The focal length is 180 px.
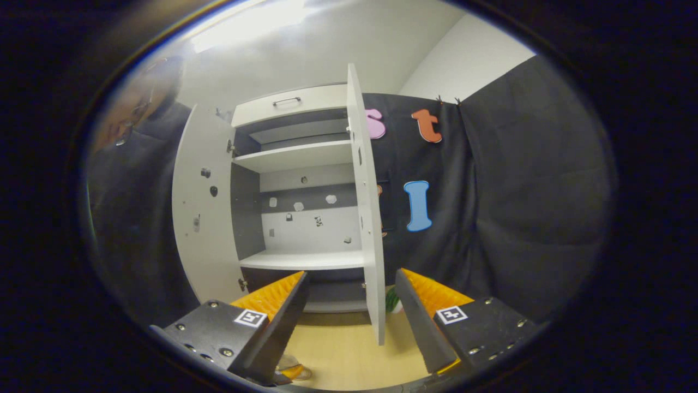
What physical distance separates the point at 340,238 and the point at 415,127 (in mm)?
854

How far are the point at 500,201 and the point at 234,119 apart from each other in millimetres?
1427

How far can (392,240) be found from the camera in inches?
36.81

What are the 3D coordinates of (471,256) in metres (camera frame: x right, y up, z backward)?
(0.847, -0.442, -0.939)

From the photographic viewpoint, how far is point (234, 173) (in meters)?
0.566

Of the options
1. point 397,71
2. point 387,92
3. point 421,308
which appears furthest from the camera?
point 387,92

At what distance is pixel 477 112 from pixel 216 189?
1474 mm

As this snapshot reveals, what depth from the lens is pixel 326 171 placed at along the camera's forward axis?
0.831m

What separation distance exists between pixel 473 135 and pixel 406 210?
76.4 cm

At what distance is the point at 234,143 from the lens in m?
0.548

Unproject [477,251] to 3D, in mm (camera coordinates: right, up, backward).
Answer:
(865, -392, -902)

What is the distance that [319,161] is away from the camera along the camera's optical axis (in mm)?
746

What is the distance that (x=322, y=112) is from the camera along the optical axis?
0.578m

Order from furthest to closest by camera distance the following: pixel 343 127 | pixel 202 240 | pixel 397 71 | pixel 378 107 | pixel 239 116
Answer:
pixel 397 71
pixel 378 107
pixel 343 127
pixel 239 116
pixel 202 240

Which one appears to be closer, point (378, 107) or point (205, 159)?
point (205, 159)

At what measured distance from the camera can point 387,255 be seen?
93.7cm

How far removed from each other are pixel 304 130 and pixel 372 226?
649mm

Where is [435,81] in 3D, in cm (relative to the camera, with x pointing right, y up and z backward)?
(86.4, 136.6, -120.8)

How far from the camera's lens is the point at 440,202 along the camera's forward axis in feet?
3.104

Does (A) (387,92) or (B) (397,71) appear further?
(A) (387,92)

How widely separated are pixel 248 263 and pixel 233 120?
2.118 feet

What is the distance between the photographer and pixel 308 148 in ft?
1.868

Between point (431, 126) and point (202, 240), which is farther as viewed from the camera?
point (431, 126)
